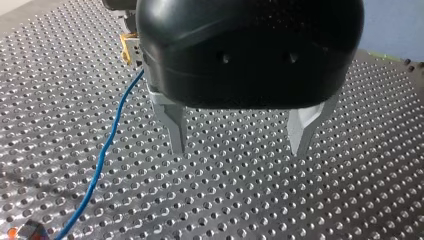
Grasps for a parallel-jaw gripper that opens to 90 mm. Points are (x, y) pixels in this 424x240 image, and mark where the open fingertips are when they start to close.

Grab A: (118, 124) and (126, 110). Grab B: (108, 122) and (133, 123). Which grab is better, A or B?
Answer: B

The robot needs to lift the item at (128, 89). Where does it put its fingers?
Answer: [[111, 115], [133, 118]]

